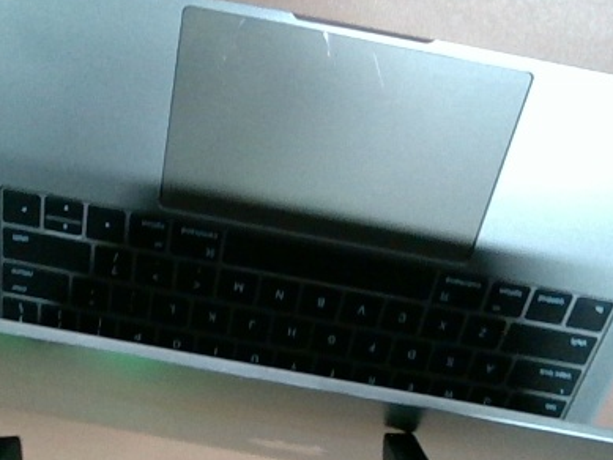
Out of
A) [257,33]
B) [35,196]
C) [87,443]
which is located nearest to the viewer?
[257,33]

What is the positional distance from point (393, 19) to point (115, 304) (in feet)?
0.56

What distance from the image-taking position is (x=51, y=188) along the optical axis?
0.25 m

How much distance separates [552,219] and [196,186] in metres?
0.15

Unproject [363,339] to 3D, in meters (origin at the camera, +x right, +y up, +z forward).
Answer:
(0.025, -0.050, 0.286)

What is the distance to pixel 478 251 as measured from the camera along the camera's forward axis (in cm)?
26.9

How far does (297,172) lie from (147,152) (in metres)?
0.06

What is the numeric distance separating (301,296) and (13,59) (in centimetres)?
15.6

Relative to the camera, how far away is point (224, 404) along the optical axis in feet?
0.52

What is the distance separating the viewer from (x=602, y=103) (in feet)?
0.80

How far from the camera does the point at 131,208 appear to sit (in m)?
0.26

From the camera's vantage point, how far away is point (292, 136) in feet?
0.81

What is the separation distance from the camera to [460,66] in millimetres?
238

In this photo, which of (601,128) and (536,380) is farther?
(536,380)

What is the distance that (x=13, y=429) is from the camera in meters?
0.31

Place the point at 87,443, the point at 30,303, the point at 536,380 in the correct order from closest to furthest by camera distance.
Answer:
the point at 30,303 → the point at 536,380 → the point at 87,443

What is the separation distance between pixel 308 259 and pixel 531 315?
103 mm

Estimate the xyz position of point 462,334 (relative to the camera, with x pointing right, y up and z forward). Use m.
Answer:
(0.070, -0.047, 0.285)

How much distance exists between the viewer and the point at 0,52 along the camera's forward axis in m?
0.23

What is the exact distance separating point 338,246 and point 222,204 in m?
0.05

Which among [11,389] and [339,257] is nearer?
[11,389]

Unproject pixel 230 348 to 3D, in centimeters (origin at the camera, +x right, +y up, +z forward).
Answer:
(-3.6, -5.6, 28.6)

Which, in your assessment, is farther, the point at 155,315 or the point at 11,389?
the point at 155,315
